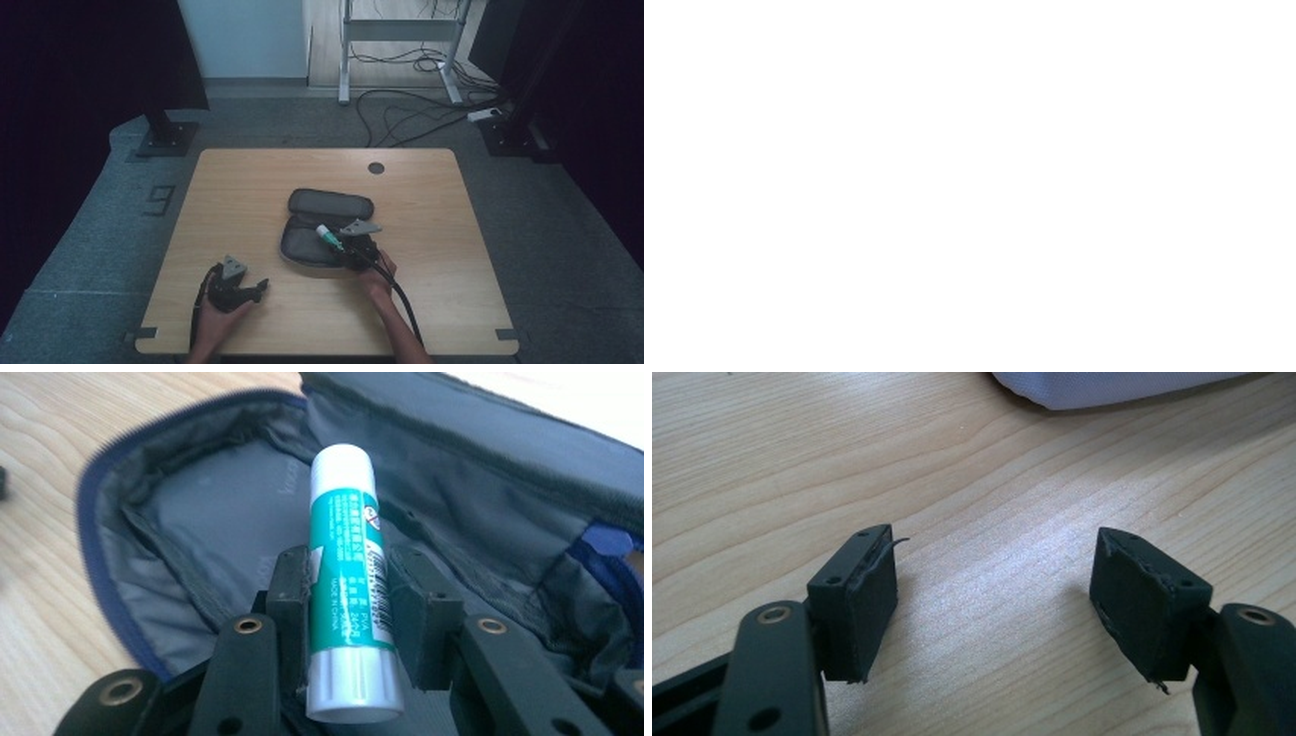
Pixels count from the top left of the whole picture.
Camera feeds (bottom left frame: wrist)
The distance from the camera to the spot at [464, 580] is 141 mm.
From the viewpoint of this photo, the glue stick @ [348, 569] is 90 mm away.
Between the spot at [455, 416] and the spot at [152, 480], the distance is 159 mm.
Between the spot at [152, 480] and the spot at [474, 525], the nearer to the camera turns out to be the spot at [474, 525].
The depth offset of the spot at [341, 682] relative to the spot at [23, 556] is -100 mm.
